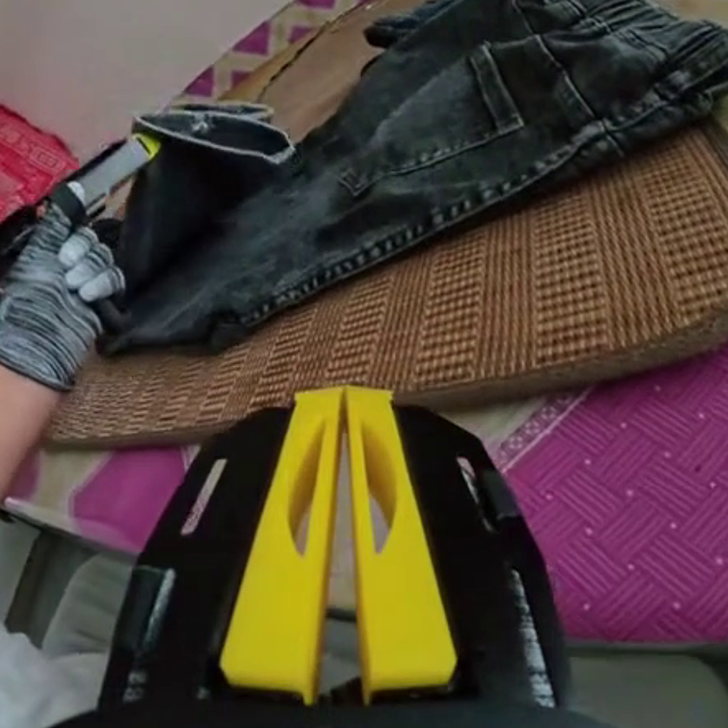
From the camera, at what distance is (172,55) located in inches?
90.49

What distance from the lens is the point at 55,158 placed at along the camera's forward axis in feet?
9.28

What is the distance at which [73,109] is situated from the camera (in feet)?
8.72

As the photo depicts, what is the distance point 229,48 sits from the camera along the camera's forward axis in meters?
2.23

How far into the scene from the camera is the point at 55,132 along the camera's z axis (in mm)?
2829

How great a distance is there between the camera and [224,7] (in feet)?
6.65

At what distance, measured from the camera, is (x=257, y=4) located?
2000 mm
